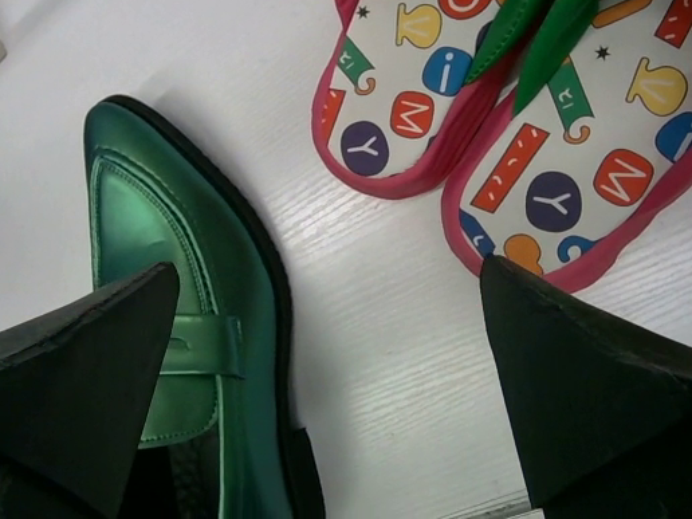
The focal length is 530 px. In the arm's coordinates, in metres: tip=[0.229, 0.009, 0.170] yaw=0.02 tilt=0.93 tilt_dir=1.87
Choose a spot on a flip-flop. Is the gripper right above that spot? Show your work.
Flip-flop: pixel (618, 116)
Spot straight below the gripper: (433, 237)
Error right in the picture ≈ 0.088 m
Error up in the picture ≈ 0.054 m
Picture right, in the arm's axes = (cos(yaw), sin(yaw)) = (cos(0.02), sin(0.02)) = (1.000, 0.020)
Picture up, in the arm's axes = (-sin(yaw), cos(yaw)) = (-0.020, 1.000)
Move = error right · picture right + error up · picture up = 0.088 · (1.000, 0.020) + 0.054 · (-0.020, 1.000) = (0.087, 0.056) m
New position = tip + move = (0.229, 0.009) + (0.087, 0.056) = (0.316, 0.065) m
Distance to move = √(0.087² + 0.056²) = 0.103 m
Lined up (within 0.02 m)? 0.103 ≥ 0.02, so no
